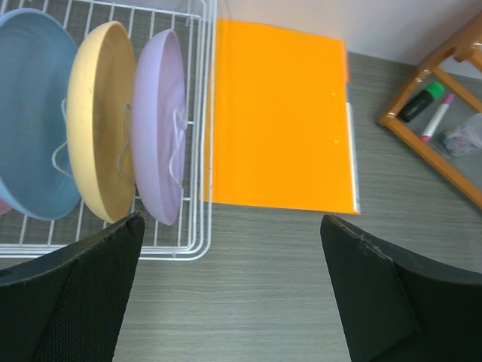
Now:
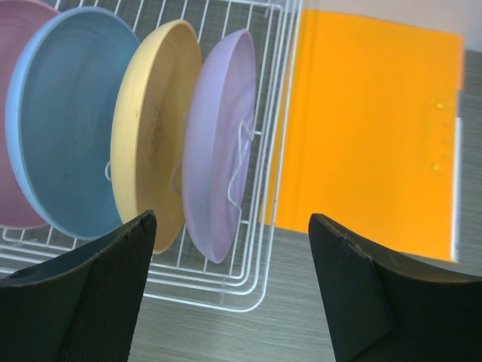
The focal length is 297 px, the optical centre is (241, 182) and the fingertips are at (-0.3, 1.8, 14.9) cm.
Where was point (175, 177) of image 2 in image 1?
[121, 161]
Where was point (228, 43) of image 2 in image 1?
[157, 42]
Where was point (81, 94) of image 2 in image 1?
[23, 88]
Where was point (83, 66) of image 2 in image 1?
[23, 63]
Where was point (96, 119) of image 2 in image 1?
[37, 112]
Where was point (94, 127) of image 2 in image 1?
[37, 120]
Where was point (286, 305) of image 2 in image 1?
[231, 267]
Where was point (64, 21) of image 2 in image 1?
[8, 20]
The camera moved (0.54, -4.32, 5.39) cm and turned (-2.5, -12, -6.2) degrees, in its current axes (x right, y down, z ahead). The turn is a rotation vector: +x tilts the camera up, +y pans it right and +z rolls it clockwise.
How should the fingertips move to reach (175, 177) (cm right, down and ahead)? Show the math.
Same point in image 1: (121, 161)
Lens distortion: small
With the camera's turn undone = (121, 161) rotated by (2.5, 12, 6.2) degrees = (192, 141)
Shift in y = 141 − 177 = -36 px
Pixels from centre = 141 − 182 = -41 px
Depth = (focal length × move down − pixels from centre × move ahead) ÷ shift = (297 × (-4.32) − (-41) × 5.39) ÷ (-36) = (-1283.04 − (-220.99)) ÷ (-36) = -1062.05 ÷ (-36) = 29.5 cm
Right of the camera = (x − centre x) × depth ÷ focal length = (175 − 241) × 29.5 ÷ 297 = -6.6 cm
Down from the camera = (y − centre y) × depth ÷ focal length = (177 − 182) × 29.5 ÷ 297 = -0.5 cm
From the fingertips = (right, down, depth) − fingertips = (-6.6, -0.5, 29.5) − (-0.3, 1.8, 14.9) = (-6.3, -2.3, 14.6) cm
Between the fingers? no
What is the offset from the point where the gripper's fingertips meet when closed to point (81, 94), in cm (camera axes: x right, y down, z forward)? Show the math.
Same point in image 1: (23, 88)
Lens distortion: small
With the camera's turn undone = (23, 88) rotated by (2.5, 12, 6.2) degrees = (115, 67)
Shift in x = 115 − 81 = 34 px
Pixels from centre = 115 − 241 = -126 px
Depth = (focal length × move right − pixels from centre × move ahead) ÷ shift = (297 × 0.54 − (-126) × 5.39) ÷ 34 = (160.38 − (-679.14)) ÷ 34 = 839.52 ÷ 34 = 24.7 cm
Right of the camera ≈ -13.5 cm
Down from the camera ≈ -7.4 cm
From the fingertips = (right, down, depth) − fingertips = (-13.5, -7.4, 24.7) − (-0.3, 1.8, 14.9) = (-13.2, -9.2, 9.8) cm
Between the fingers? no
